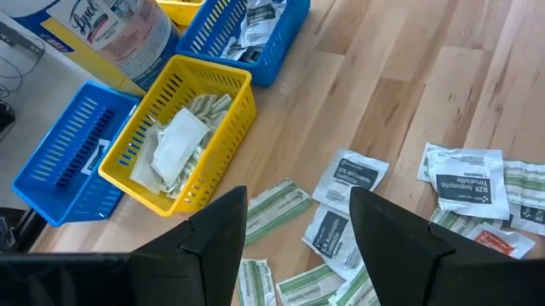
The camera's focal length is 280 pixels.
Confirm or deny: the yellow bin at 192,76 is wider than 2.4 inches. yes
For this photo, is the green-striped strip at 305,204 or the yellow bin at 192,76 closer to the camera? the green-striped strip
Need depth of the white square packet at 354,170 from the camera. around 9.8 inches
